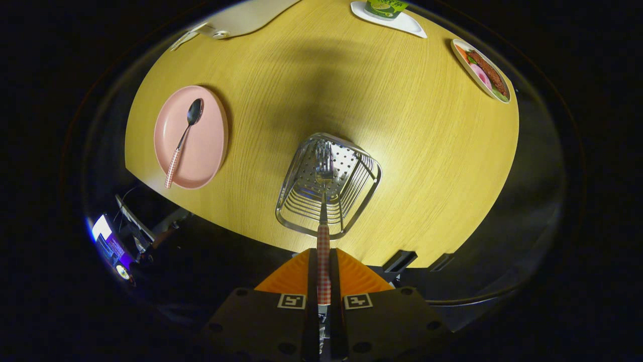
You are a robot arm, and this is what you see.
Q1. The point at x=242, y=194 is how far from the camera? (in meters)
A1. About 0.260 meters

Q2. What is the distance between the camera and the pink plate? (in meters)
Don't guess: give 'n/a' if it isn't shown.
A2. About 0.215 meters

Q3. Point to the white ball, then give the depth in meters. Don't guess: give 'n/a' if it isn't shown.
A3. n/a

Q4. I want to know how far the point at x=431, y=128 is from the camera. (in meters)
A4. About 0.198 meters

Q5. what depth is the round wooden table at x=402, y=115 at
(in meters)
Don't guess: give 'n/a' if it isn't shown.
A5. About 0.196 meters

